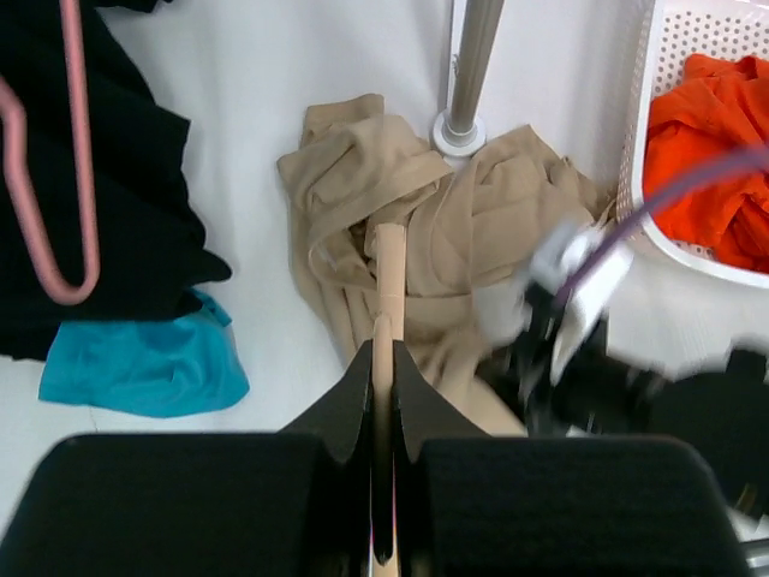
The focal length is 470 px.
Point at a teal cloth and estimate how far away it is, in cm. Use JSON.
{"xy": [138, 367], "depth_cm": 46.0}
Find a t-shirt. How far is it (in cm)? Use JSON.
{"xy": [361, 168], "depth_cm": 45.7}
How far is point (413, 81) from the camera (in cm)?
51.0
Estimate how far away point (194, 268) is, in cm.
39.0
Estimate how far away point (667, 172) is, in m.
0.43
